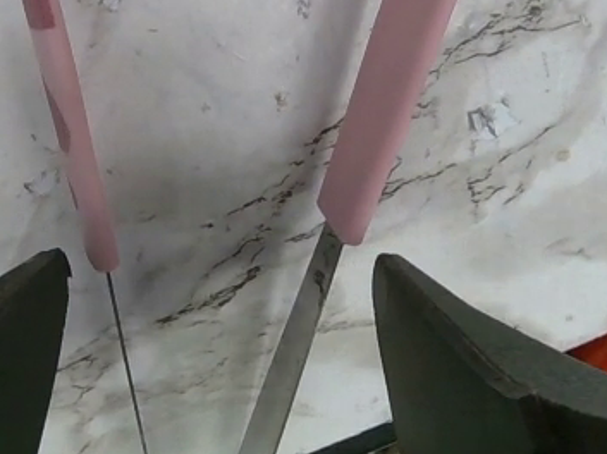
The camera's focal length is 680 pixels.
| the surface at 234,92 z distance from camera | 15.4 centimetres. |
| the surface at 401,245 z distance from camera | 18.8 centimetres. |
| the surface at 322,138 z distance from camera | 16.6 centimetres. |
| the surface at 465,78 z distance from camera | 16.9 centimetres. |
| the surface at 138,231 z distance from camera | 16.4 centimetres. |
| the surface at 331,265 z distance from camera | 18.3 centimetres. |
